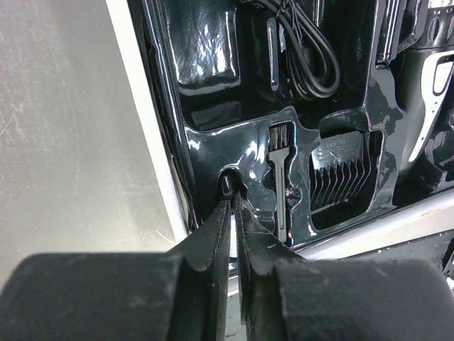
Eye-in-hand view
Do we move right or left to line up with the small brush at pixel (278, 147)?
right
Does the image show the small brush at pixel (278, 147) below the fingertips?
no
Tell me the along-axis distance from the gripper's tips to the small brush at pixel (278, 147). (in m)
0.021
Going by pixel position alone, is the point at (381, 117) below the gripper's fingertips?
no
